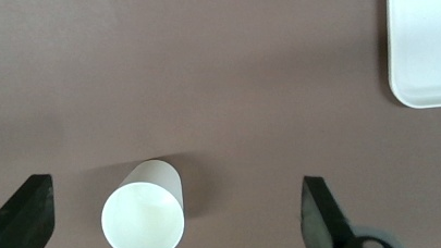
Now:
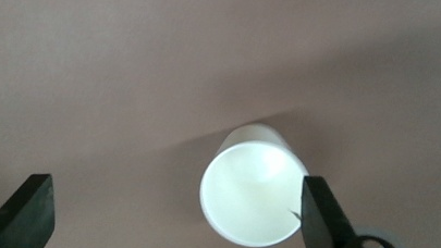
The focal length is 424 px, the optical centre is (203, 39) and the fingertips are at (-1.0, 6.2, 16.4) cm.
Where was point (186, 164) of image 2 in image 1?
[96, 185]
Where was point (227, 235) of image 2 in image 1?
out of view
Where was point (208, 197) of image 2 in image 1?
[108, 216]
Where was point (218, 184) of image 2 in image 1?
[120, 206]
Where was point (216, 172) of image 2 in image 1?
[120, 196]
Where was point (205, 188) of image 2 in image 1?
[107, 209]
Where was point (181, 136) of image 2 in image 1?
[97, 163]
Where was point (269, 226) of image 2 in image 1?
[152, 244]
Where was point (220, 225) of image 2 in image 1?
[112, 241]
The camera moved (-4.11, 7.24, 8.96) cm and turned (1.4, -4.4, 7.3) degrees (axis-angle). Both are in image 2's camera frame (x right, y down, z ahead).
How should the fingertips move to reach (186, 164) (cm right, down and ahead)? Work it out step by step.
Same point in image 1: (96, 185)
Lens distortion: small
Without the rotation = (96, 185) rotated by (-1.4, 4.4, -7.3) degrees = (149, 205)
Shift in y = 205 - 164 = 41 px
Pixels from centre = 205 - 39 = 166 px
Depth = (focal length * move down - pixels from centre * move ahead) / shift = (424 * 7.24 - 166 * 8.96) / 41 = (3069.76 - 1487.36) / 41 = 1582.4 / 41 = 38.6 cm
Right of the camera = (x - centre x) * depth / focal length = (186 - 203) * 38.6 / 424 = -1.5 cm
Down from the camera = (y - centre y) * depth / focal length = (164 - 39) * 38.6 / 424 = 11.4 cm
From the fingertips = (right, down, depth) - fingertips = (-1.5, 11.4, 38.6) - (-1.0, 6.2, 16.4) = (-0.5, 5.2, 22.2) cm
Between the fingers? no
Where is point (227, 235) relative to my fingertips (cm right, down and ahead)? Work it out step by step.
Same point in image 1: out of view, so can't triangulate
Depth ≈ 30.5 cm
Right of the camera = (x - centre x) * depth / focal length = (227 - 203) * 30.5 / 424 = 1.7 cm
Down from the camera = (y - centre y) * depth / focal length = (235 - 39) * 30.5 / 424 = 14.1 cm
From the fingertips = (right, down, depth) - fingertips = (1.7, 14.1, 30.5) - (-1.0, 6.2, 16.4) = (2.7, 7.9, 14.1) cm
Between the fingers? no
